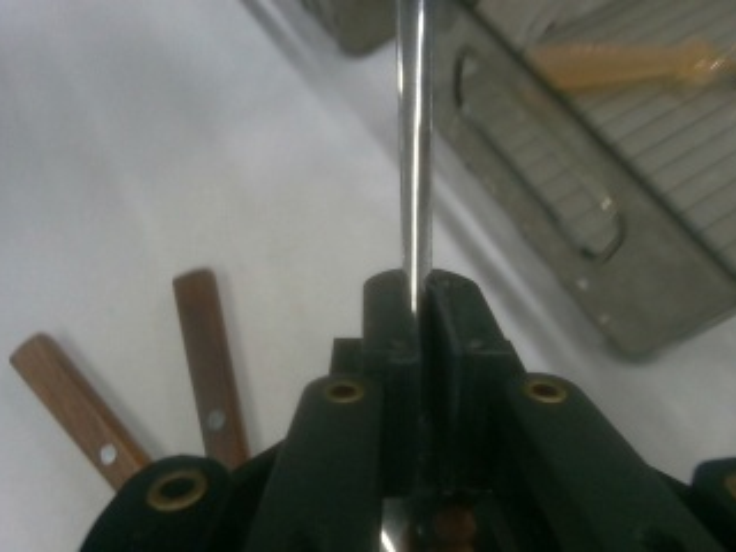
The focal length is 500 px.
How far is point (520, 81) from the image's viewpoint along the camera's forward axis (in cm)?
14.7

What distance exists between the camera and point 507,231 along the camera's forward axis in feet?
0.679

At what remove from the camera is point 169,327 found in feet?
0.666

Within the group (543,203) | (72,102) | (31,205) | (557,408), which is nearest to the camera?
(557,408)

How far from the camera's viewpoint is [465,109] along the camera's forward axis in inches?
7.56

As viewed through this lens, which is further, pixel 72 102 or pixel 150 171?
pixel 72 102

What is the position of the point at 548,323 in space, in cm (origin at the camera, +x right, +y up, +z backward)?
(6.9, -1.8, -19.1)

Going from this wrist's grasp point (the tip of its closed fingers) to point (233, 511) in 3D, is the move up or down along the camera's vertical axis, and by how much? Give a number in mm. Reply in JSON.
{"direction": "down", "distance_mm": 19}

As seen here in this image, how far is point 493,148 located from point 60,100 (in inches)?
8.70

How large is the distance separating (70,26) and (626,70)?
11.46 inches

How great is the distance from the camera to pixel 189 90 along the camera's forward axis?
25.3 cm

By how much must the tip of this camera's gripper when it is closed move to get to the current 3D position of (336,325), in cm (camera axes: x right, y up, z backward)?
(-2.2, -1.3, -8.5)

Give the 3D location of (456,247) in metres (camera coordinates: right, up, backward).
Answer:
(0.037, 0.012, -0.207)

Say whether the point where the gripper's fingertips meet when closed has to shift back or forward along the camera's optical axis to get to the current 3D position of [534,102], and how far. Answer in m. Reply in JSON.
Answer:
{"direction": "forward", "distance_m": 0.034}

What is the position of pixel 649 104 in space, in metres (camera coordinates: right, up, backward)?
(0.128, 0.078, -0.224)

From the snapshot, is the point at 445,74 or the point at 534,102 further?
the point at 445,74

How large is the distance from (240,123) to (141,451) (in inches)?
5.99

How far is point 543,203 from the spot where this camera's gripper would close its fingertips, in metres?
0.087

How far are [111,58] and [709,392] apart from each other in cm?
31.6

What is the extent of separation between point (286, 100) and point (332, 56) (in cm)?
3.5

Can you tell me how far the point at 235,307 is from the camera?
20.4cm

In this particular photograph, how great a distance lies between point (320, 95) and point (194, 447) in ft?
0.552

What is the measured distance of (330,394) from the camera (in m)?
0.068

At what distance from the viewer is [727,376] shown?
0.178 metres

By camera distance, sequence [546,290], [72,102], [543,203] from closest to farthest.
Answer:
1. [543,203]
2. [546,290]
3. [72,102]

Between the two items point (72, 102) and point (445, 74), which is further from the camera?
point (72, 102)

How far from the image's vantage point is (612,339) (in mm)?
179
